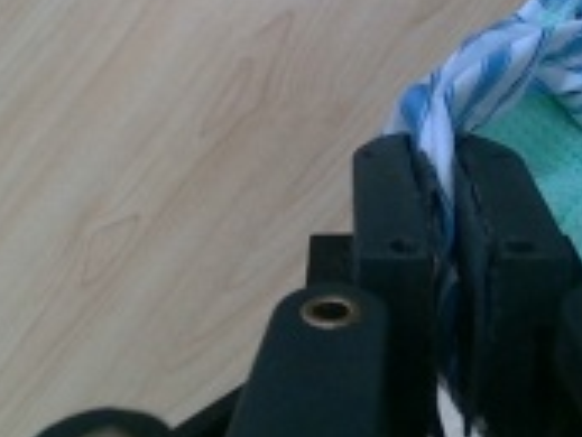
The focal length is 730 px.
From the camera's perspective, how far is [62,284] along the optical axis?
11.00 inches

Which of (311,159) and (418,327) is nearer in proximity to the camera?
(418,327)

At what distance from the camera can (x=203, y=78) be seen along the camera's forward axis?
0.949ft

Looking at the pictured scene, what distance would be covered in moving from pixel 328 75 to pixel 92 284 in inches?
4.52

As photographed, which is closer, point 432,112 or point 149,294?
point 432,112

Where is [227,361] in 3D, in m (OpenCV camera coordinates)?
(-0.020, 0.046, 0.246)

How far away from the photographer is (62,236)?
0.287 metres

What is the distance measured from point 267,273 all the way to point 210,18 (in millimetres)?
115

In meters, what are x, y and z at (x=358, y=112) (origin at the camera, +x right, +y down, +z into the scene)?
(0.024, -0.038, 0.260)

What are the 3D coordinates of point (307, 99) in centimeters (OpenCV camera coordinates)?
(0.7, -4.4, 26.9)

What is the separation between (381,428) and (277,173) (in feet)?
0.675

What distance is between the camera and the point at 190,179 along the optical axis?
0.275 m

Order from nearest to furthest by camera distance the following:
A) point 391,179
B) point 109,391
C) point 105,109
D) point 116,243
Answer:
point 391,179 < point 109,391 < point 116,243 < point 105,109

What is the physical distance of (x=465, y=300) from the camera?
0.282ft

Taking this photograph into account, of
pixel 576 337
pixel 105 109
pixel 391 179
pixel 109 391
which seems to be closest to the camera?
pixel 576 337

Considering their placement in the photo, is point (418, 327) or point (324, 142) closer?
point (418, 327)

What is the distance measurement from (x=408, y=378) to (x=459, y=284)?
15 millimetres

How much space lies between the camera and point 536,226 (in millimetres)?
78

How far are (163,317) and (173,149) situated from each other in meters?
0.065

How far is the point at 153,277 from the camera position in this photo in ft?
0.875

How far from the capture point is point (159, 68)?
29.9 centimetres

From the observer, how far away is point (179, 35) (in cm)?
30.1
